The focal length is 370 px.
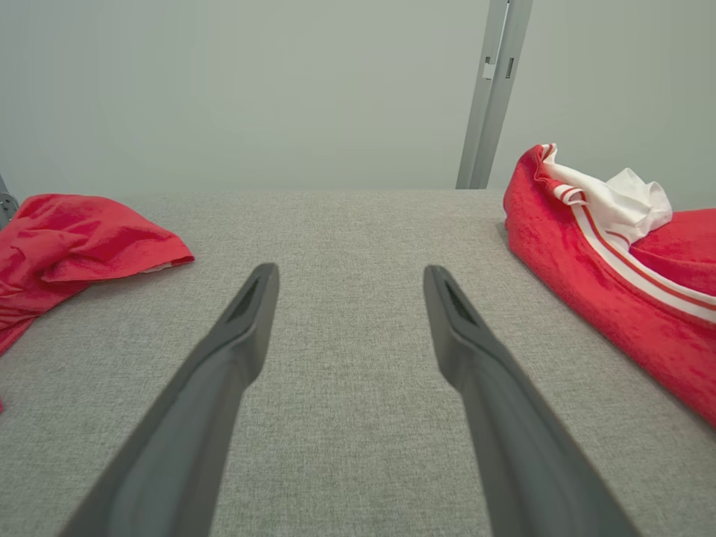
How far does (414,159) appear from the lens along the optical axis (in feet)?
2.473

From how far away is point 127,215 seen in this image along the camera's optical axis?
0.970ft

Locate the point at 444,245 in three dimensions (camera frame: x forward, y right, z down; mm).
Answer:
(343, 80, -22)

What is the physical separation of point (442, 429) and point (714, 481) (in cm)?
14.0

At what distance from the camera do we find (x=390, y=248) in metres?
0.335

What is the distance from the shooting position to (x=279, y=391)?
0.212 meters

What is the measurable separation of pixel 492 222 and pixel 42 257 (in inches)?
15.54

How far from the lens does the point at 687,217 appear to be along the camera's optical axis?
0.997 feet

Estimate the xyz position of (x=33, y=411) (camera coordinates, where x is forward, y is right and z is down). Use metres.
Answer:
(0.192, -0.186, 0.082)

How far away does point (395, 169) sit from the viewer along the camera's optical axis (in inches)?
30.06

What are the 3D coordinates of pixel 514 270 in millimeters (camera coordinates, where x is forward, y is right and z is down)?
(315, 131, 1)

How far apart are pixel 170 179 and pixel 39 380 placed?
24.47 inches

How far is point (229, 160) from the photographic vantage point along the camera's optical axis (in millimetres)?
724

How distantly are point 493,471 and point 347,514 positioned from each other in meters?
0.133

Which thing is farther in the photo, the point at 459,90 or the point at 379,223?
the point at 459,90

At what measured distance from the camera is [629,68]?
27.10 inches

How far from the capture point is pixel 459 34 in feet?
2.070

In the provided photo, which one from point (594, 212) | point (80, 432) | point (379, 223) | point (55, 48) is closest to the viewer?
point (80, 432)

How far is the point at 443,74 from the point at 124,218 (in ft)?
1.990

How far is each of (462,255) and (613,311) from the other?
0.387 ft

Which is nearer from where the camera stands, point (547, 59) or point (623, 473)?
point (623, 473)

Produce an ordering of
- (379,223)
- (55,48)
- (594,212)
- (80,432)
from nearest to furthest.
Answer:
1. (80,432)
2. (594,212)
3. (379,223)
4. (55,48)

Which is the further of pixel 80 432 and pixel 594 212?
pixel 594 212
